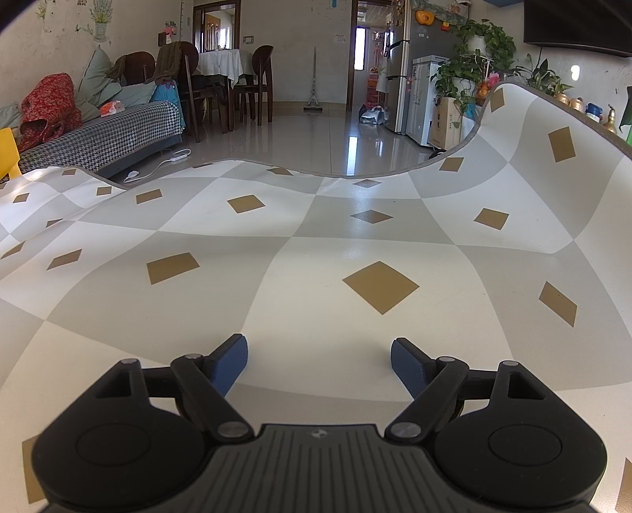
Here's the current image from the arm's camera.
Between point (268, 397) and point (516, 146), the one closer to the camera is point (268, 397).
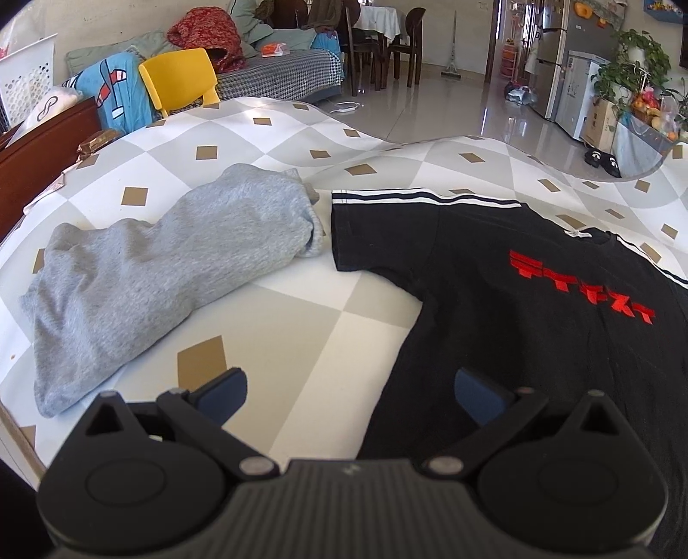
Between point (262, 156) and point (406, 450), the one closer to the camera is point (406, 450).
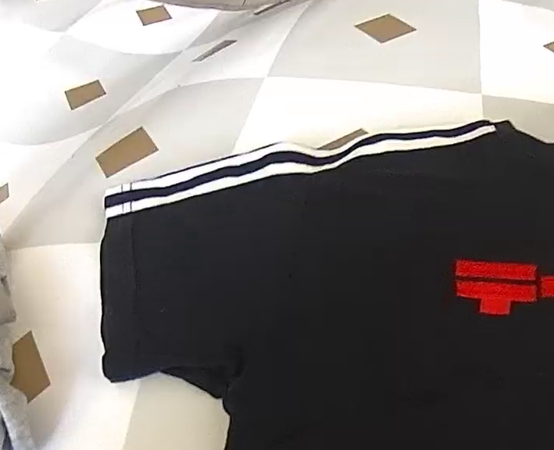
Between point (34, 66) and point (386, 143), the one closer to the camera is point (386, 143).
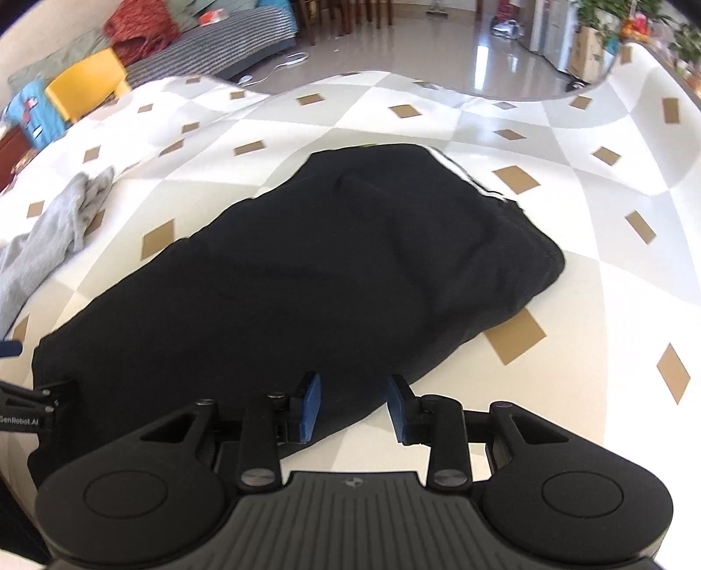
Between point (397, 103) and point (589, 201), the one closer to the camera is point (589, 201).
